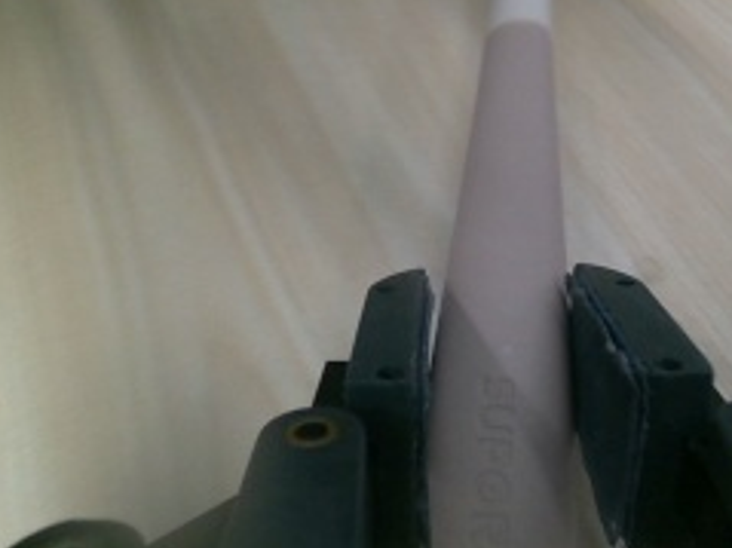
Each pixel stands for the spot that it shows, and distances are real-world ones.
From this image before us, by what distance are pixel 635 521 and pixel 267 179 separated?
4.04 inches

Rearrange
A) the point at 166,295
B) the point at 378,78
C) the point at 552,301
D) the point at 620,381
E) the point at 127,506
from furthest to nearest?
the point at 378,78, the point at 166,295, the point at 127,506, the point at 552,301, the point at 620,381

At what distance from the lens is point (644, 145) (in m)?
0.135

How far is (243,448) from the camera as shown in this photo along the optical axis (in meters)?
0.116

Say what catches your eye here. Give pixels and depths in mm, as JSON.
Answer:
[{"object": "pink handle", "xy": [506, 206], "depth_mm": 102}]

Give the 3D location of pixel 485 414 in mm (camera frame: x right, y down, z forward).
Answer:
(15, 18, 83)

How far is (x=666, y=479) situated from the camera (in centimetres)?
6.9

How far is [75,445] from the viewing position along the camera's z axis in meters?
0.122

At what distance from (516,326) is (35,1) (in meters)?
0.171

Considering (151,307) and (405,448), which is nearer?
(405,448)

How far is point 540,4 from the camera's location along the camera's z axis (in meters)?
0.153

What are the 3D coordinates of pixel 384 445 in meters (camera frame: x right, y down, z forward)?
(0.002, 0.019, 0.073)

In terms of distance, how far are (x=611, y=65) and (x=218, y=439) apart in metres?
0.115

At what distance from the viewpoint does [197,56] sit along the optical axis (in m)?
0.170

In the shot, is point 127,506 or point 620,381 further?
point 127,506

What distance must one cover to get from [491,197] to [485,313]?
0.023m

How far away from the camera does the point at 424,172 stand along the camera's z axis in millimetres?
140

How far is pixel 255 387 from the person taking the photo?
121 mm
